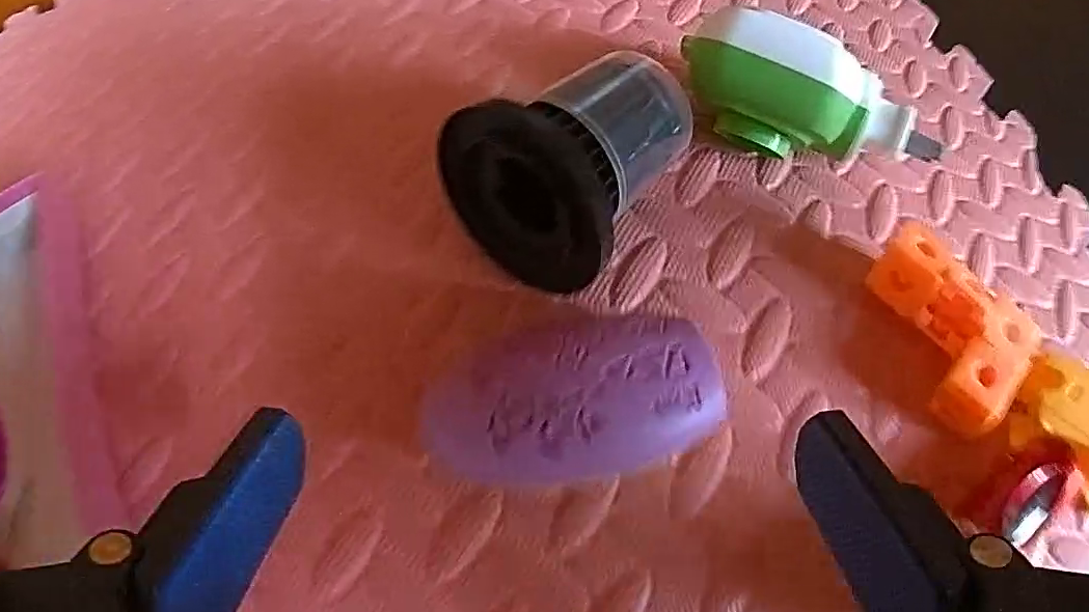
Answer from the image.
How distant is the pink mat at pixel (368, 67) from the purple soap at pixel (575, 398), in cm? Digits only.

16.9

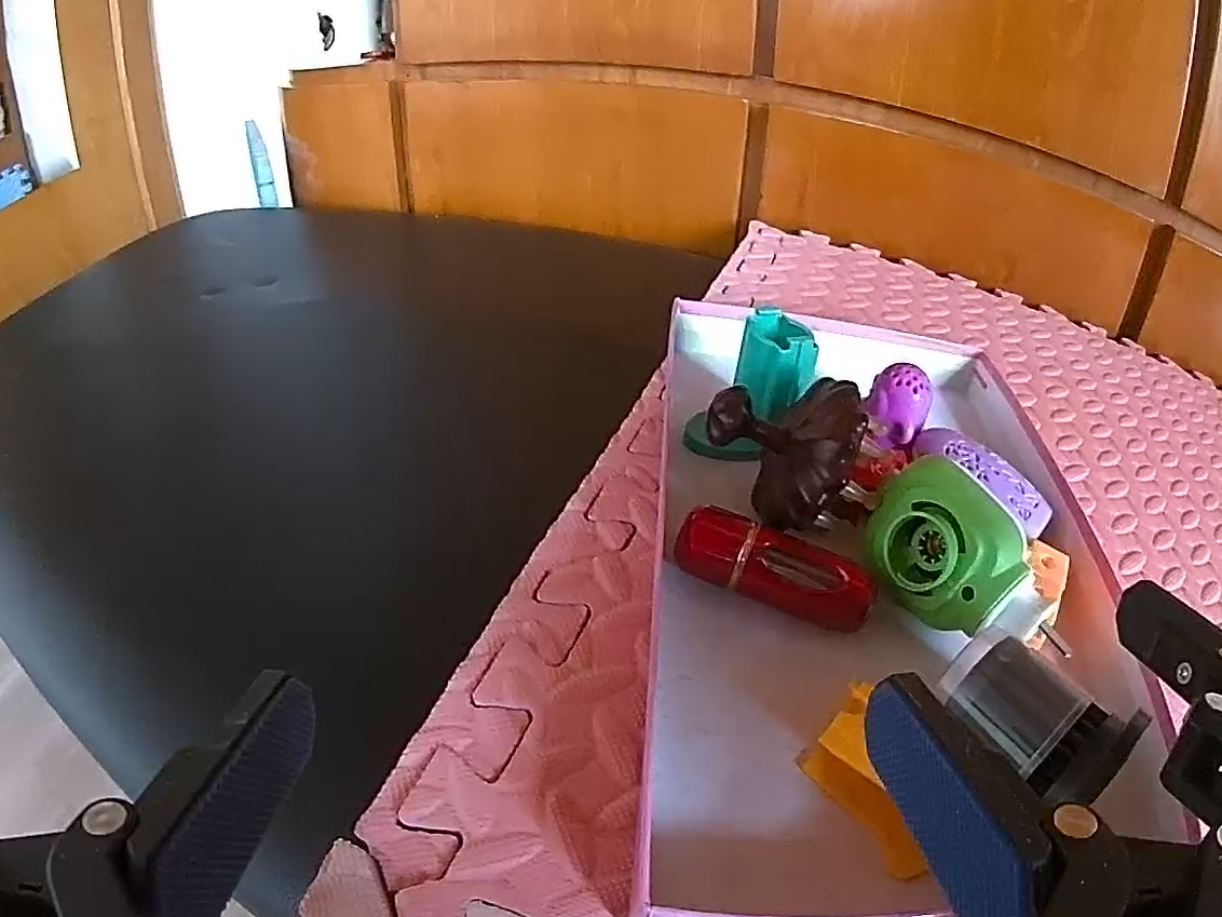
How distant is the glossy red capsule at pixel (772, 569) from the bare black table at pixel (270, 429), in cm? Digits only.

28.7

